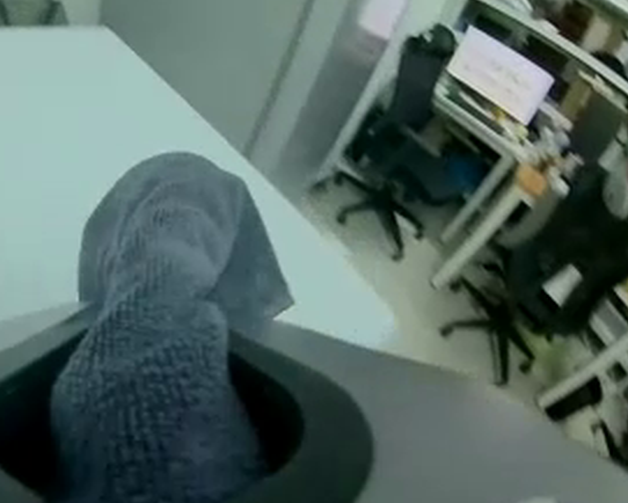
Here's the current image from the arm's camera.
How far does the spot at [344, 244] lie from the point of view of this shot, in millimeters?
1962 mm
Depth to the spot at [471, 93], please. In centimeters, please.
227.0 cm
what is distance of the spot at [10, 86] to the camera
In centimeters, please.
18.1 cm
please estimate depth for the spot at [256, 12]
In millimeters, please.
465 mm
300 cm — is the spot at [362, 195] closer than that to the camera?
Yes
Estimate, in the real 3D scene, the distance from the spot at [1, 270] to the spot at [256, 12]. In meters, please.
0.520 m
